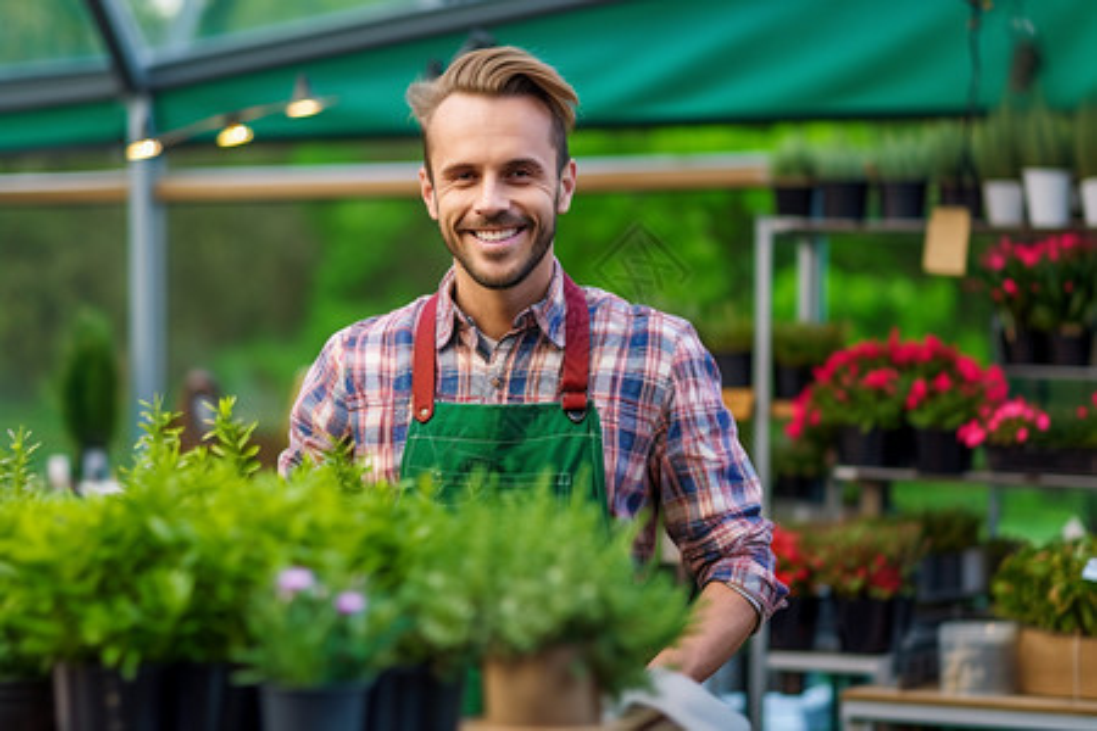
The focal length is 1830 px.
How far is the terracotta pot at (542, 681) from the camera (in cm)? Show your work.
Edges: (483, 685), (598, 686)
Physical size: about 8.4 cm
Apparent size = sqrt((598 - 483)^2 + (686 - 685)^2) = 115 px
Depth = focal length * physical size / apparent size = 1830 * 8.4 / 115 = 133.7 cm
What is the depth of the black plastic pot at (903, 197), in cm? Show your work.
Edges: (881, 199), (925, 199)
Physical size: about 12.8 cm
Apparent size = 925 - 881 = 44 px
Depth = focal length * physical size / apparent size = 1830 * 12.8 / 44 = 532.4 cm
